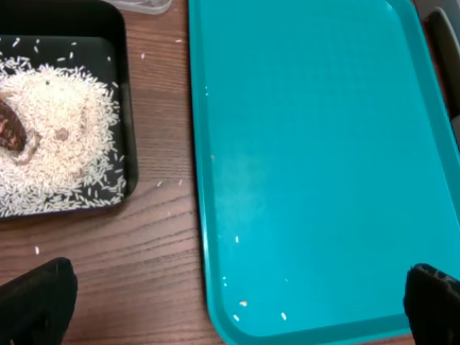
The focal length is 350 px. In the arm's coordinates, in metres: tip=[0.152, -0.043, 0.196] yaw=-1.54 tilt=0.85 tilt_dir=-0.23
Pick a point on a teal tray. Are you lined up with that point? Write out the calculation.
Teal tray: at (337, 205)
Where the gripper would land, going straight down: (168, 279)
Gap right in the image ≈ 0.160 m
Gap up in the image ≈ 0.071 m
Image right, in the arm's axes = (cos(yaw), sin(yaw)) = (cos(-1.54), sin(-1.54)) = (0.031, -1.000)
Image up, in the arm's axes = (-sin(yaw), cos(yaw)) = (1.000, 0.031)
Move = gap right × image right + gap up × image up = 0.160 × (0.031, -1.000) + 0.071 × (1.000, 0.031) = (0.076, -0.158) m
Goal = tip + move = (0.152, -0.043) + (0.076, -0.158) = (0.228, -0.201) m
Distance to move = √(0.076² + (-0.158)²) = 0.175 m
Lined up (within 0.02 m)? 0.175 ≥ 0.02, so no
